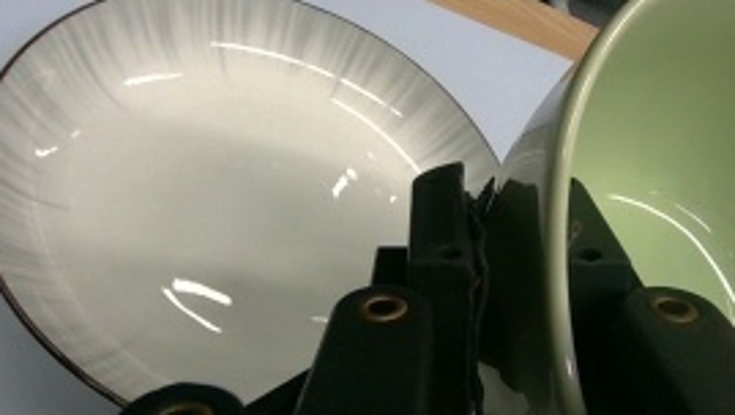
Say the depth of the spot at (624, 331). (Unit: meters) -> 0.067 m
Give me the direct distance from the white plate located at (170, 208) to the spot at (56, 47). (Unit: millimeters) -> 61 mm
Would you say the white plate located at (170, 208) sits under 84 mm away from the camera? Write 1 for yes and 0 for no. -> 0
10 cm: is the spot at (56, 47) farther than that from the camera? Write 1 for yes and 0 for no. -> 1
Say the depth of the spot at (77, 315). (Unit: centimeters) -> 17.0 cm
